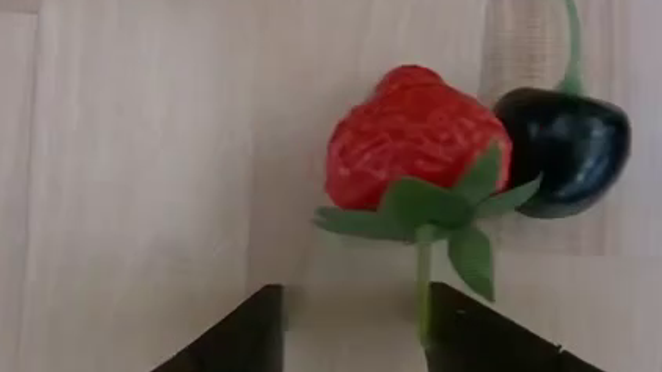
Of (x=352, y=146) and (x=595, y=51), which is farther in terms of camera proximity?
(x=595, y=51)

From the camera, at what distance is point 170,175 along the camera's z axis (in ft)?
0.34

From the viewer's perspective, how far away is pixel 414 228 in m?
0.09

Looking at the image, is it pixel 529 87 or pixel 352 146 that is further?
pixel 529 87

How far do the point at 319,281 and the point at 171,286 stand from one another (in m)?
0.03

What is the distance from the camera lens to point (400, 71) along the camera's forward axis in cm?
10.4

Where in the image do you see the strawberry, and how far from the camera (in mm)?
[410,140], 86 mm

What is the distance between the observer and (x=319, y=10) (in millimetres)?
107

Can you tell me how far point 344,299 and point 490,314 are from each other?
3.2 cm

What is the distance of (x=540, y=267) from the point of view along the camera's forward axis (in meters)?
0.11

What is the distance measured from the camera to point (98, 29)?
0.10 m

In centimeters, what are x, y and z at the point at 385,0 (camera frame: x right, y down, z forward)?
(1.1, -3.8, 10.9)

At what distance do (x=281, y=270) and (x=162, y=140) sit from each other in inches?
1.44

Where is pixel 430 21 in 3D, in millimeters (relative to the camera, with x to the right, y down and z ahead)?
(21, -34, 110)

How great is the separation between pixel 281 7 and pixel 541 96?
0.177 ft

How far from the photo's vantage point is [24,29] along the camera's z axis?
10.0 cm

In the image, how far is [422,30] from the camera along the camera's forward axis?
0.11m
